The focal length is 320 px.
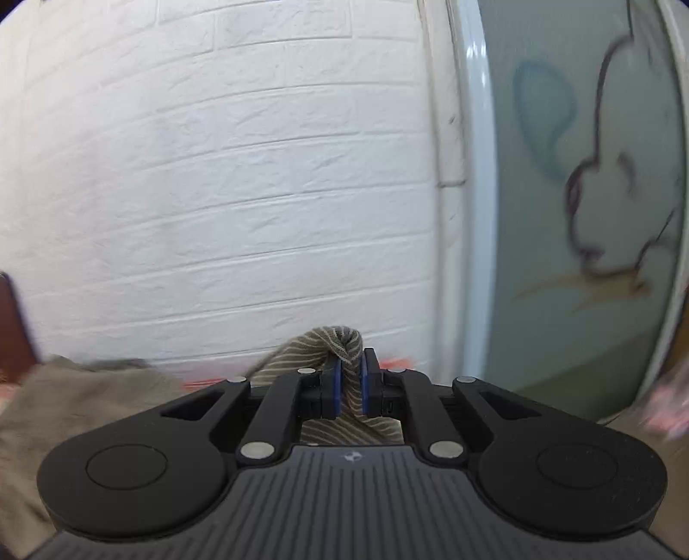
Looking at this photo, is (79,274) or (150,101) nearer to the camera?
(150,101)

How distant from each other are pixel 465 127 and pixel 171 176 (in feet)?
1.323

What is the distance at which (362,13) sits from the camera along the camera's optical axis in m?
0.336

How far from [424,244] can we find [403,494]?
42.2cm

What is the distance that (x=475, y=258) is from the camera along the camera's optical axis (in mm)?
456

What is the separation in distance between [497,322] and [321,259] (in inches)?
12.59

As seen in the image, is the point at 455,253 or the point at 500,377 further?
the point at 500,377

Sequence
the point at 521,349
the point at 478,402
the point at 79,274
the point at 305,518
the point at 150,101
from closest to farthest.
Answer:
1. the point at 305,518
2. the point at 478,402
3. the point at 150,101
4. the point at 79,274
5. the point at 521,349

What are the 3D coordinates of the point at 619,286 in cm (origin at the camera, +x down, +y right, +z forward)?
(1.2, 62.4, 55.2)

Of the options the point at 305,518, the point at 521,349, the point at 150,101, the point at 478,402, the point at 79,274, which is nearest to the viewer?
the point at 305,518

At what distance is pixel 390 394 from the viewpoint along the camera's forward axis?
0.302 feet

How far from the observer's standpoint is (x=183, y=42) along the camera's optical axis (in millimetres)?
303

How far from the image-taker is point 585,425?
0.053 m

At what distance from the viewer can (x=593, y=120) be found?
0.412 metres

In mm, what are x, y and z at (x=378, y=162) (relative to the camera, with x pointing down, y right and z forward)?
(-155, 39, 402)

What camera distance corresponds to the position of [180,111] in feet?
1.094

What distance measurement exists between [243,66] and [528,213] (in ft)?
1.533

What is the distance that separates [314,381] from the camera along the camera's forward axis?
3.83 inches

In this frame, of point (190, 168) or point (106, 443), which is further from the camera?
point (190, 168)

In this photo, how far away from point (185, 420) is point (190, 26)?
1.571ft

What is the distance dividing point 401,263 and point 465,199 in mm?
133

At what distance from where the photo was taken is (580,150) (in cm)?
42.9

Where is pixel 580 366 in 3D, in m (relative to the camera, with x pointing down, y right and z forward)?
(0.203, 0.554, 0.609)
